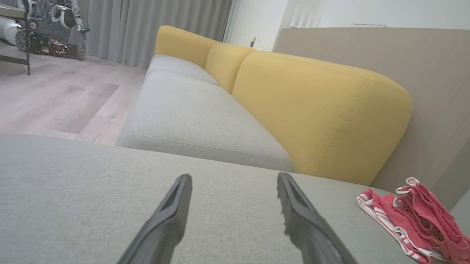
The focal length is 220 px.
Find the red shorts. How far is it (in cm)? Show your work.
Position in the image: (423, 223)
Opposite edges: (401, 247), (442, 206)
Apparent size = sqrt((442 - 401)**2 + (247 - 206)**2) = 58 px
Real size ~ 9.7 cm
Distance from the camera = focal length * real size / apparent size = 220 * 9.7 / 58 = 36.8 cm
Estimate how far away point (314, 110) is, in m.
0.77
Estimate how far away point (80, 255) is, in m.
0.21
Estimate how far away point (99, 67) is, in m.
2.55
